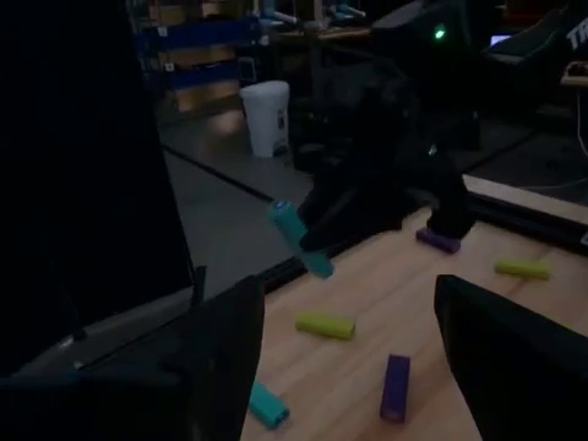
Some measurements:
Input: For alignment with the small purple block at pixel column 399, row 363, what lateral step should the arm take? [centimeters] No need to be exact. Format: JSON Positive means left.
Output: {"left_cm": -8}
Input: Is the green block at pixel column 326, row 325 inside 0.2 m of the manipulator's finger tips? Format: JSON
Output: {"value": false}
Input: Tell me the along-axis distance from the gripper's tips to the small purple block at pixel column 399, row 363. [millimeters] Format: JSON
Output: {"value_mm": 275}
